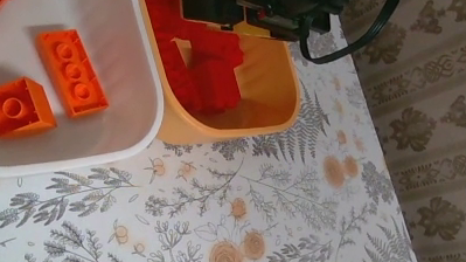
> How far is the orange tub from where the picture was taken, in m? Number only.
0.440
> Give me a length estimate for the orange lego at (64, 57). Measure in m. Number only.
0.064
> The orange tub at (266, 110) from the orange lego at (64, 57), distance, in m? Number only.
0.190
